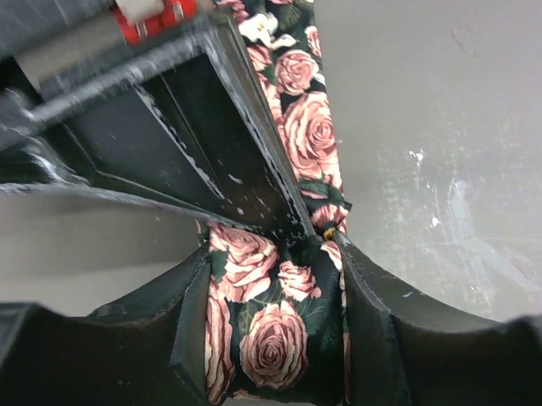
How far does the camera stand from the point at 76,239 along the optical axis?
0.555ft

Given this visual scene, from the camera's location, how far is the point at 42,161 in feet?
0.319

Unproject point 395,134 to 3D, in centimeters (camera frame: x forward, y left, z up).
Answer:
(15.8, -5.5, 3.0)

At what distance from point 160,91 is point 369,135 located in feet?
0.326

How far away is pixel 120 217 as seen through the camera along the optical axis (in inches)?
6.62

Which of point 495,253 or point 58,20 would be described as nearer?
point 58,20

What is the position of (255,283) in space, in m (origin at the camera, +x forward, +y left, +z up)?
(0.116, 0.005, -0.025)

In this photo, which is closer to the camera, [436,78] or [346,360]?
[346,360]

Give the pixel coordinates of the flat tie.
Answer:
(301, 111)

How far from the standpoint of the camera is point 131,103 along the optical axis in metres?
0.093

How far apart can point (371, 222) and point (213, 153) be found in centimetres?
7.9

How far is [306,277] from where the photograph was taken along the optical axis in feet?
0.379

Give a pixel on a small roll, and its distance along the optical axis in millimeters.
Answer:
(273, 344), 106 millimeters

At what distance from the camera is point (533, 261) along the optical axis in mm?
141

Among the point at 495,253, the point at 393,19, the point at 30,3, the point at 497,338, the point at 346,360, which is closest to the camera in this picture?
the point at 497,338

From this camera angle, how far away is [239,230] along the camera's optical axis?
0.128m

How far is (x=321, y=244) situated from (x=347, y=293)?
2.3cm

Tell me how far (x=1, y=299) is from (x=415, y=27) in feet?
0.752

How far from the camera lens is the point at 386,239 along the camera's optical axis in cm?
15.0
